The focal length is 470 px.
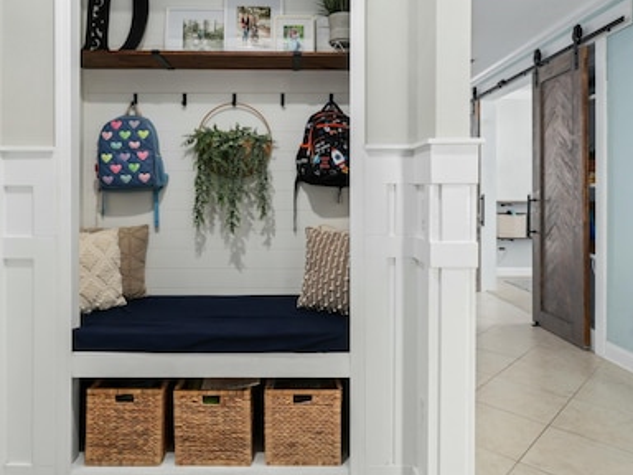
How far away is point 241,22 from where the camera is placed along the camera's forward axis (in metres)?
2.37

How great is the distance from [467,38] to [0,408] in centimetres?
224

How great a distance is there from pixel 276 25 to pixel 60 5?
1004 millimetres

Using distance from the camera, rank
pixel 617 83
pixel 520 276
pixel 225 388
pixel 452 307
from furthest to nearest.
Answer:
pixel 520 276 > pixel 617 83 > pixel 225 388 > pixel 452 307

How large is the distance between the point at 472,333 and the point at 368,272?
0.44 metres

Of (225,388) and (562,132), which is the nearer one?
(225,388)

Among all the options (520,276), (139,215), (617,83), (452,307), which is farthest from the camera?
(520,276)

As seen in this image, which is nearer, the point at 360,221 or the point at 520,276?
the point at 360,221

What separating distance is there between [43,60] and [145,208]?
0.89 m

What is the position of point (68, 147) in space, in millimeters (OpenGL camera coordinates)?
(-999, 364, -1824)

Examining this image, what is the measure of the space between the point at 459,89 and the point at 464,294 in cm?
71

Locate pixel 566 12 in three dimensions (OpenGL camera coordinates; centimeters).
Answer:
(197, 179, -364)

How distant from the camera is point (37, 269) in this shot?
5.99 ft

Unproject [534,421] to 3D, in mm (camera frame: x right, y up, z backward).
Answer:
(1163, -973, -2592)

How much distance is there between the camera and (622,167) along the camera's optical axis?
3328 mm

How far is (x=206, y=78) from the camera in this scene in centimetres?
242

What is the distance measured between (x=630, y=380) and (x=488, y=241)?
300 cm

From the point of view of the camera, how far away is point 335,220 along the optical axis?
8.22ft

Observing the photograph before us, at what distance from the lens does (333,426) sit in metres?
1.97

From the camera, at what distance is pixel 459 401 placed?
5.52 feet

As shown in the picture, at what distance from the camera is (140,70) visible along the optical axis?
7.87ft

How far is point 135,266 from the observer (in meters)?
2.36

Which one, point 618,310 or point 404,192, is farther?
point 618,310
